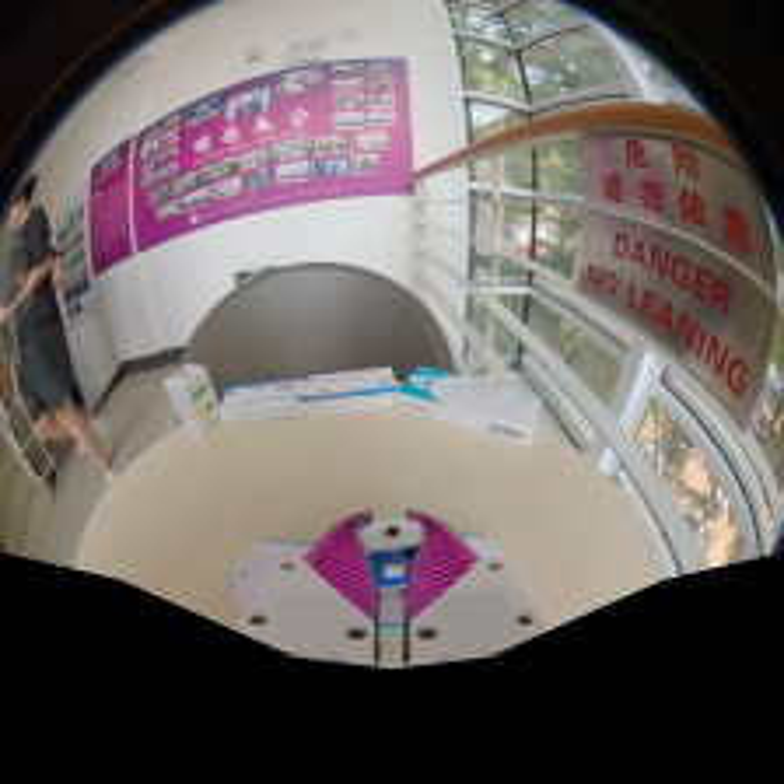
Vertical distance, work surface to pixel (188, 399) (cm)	5
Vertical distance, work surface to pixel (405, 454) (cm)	0
